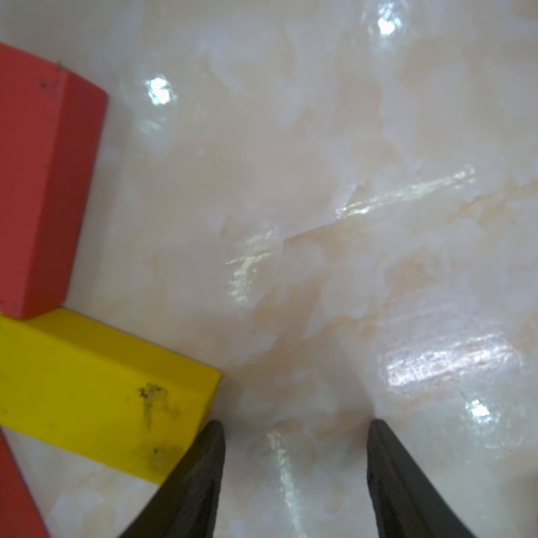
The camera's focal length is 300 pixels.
Input: Is 15 centimeters more than the distance from the fingertips to the yellow block at x=78, y=385? Yes or no?
Output: Yes.
Input: Lining up with the red block at x=21, y=113 — what's the left/right and up/down move for the gripper?
Output: Go 6.8 centimeters left and 8.6 centimeters up.
Input: What's the remaining forward stroke to the red block at x=21, y=113?
Output: The red block at x=21, y=113 is 1.9 centimeters ahead.
